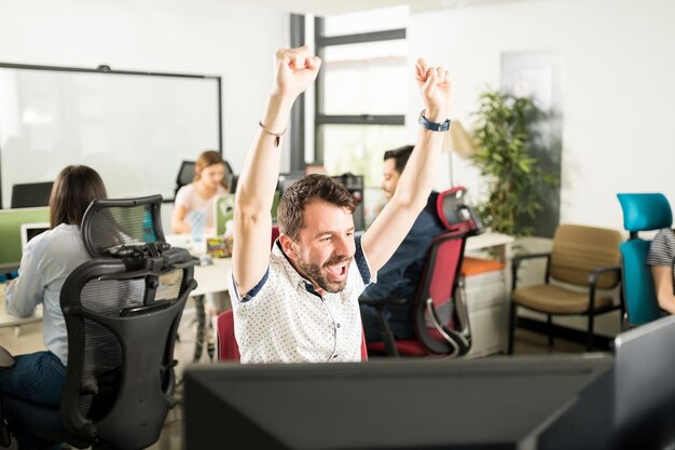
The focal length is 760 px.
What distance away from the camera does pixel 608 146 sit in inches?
207

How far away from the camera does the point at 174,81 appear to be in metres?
6.97

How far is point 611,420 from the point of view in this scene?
102cm

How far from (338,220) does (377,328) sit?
1.97 m

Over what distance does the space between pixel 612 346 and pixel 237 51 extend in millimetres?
6853

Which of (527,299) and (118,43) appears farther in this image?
(118,43)

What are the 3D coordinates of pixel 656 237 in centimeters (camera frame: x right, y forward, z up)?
(161, 383, -7)

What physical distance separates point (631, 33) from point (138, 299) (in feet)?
12.7

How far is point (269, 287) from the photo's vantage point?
1633 mm

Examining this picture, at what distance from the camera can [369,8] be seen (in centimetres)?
642

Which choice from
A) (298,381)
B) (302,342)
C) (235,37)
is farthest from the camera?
(235,37)

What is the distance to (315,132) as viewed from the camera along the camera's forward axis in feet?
26.7

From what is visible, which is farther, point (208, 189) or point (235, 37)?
point (235, 37)

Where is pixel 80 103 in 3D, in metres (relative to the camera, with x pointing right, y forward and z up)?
(-2.17, 6.38, 1.03)

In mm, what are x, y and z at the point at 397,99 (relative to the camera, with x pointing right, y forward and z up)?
(572, 7234, 1195)

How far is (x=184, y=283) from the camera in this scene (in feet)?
9.37

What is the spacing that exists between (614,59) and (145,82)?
3946 millimetres

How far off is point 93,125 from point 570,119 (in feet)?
12.9

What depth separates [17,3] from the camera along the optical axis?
5.91 meters

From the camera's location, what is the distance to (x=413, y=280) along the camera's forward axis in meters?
3.49

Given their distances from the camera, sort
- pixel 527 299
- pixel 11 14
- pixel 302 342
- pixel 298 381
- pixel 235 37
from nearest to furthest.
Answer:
pixel 298 381
pixel 302 342
pixel 527 299
pixel 11 14
pixel 235 37

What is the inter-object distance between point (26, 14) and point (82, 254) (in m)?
3.83
